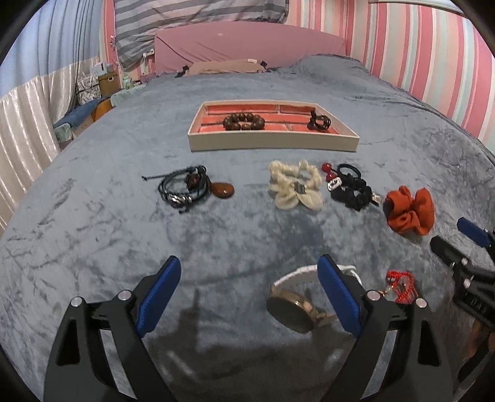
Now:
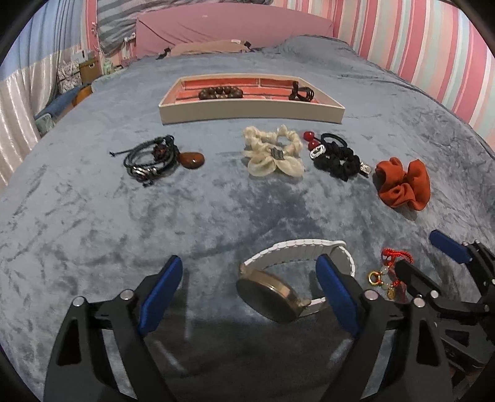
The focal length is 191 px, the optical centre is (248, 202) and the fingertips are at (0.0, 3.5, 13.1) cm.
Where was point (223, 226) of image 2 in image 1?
[254, 252]
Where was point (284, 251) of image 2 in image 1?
[305, 274]
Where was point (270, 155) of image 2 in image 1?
[293, 190]
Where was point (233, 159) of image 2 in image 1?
[260, 191]
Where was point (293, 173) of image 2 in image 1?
[313, 206]
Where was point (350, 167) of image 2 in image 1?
[362, 198]
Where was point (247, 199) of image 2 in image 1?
[274, 229]
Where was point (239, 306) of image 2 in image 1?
[267, 319]
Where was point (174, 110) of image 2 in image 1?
[202, 139]
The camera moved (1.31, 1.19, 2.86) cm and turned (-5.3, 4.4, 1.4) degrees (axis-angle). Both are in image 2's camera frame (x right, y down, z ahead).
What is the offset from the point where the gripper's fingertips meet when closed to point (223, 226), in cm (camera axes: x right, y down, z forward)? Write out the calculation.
In image 1: (254, 252)
Lens distortion: small
With the camera's turn undone = (254, 252) rotated by (5.3, -4.4, -1.4) degrees = (240, 234)
Disparity in x = 240 − 223 = 17 px
Pixels from centre = 240 − 248 = -8 px
Depth = (focal length × move right − pixels from centre × move ahead) ÷ disparity = (191 × 1.31 − (-8) × 2.86) ÷ 17 = (250.21 − (-22.88)) ÷ 17 = 273.09 ÷ 17 = 16.1 cm
Right of the camera = (x − centre x) × depth ÷ focal length = (223 − 248) × 16.1 ÷ 191 = -2.1 cm
Down from the camera = (y − centre y) × depth ÷ focal length = (226 − 202) × 16.1 ÷ 191 = 2.0 cm
Offset = (right, down, depth) − fingertips = (-2.1, 2.0, 16.1) − (0.0, 3.5, 13.1) = (-2.1, -1.5, 3.0) cm
Between the fingers? no
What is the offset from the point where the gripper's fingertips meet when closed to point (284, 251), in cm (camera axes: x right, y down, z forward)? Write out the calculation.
In image 1: (305, 274)
Lens distortion: small
With the camera's turn undone = (305, 274) rotated by (5.3, -4.4, -1.4) degrees = (289, 252)
Disparity in x = 289 − 284 = 5 px, too small to triangulate
Depth ≈ 13.0 cm
Right of the camera ≈ 2.6 cm
Down from the camera ≈ 3.4 cm
Offset = (right, down, depth) − fingertips = (2.6, 3.4, 13.0) − (0.0, 3.5, 13.1) = (2.6, -0.1, -0.1) cm
Between the fingers? maybe
